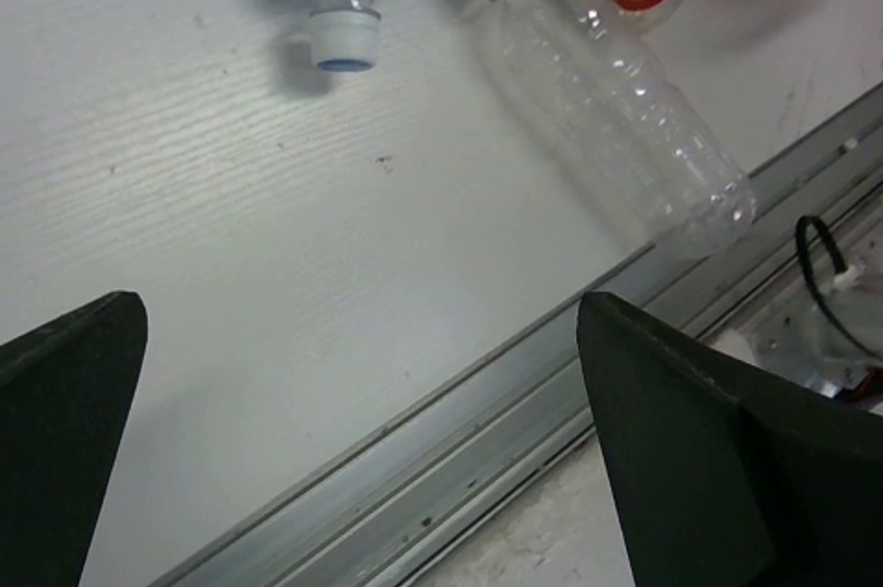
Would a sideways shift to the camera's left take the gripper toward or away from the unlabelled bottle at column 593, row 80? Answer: away from
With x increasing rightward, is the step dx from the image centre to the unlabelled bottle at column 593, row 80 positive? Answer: yes
